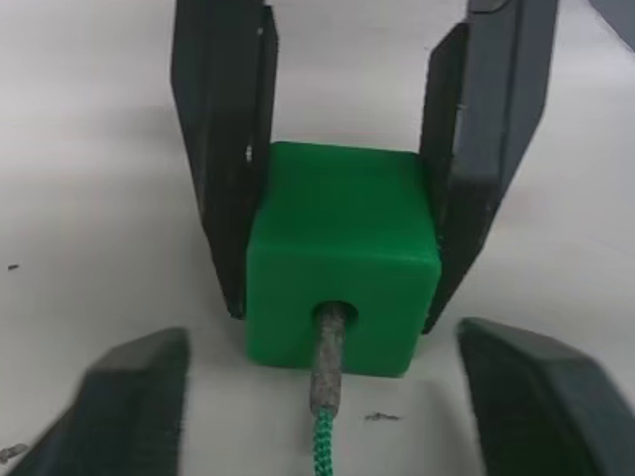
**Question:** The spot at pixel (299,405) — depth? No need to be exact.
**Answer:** 107 mm

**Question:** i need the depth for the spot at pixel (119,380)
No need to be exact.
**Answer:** 73 mm

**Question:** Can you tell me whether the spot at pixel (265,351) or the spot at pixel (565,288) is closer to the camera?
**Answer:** the spot at pixel (265,351)

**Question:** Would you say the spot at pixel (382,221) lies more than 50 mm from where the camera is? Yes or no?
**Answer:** yes

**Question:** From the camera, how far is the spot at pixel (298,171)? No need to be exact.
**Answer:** 108 mm

